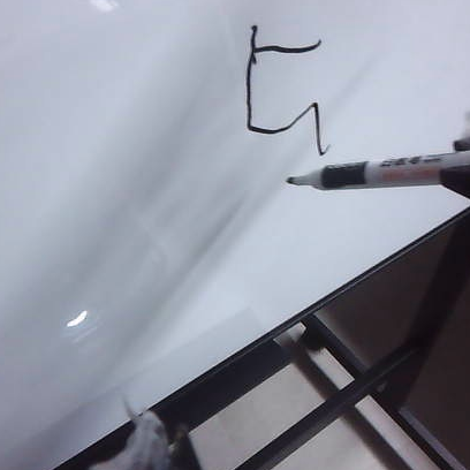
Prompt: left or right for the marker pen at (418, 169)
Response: right

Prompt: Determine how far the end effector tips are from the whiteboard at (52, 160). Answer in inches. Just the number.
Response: 7.1

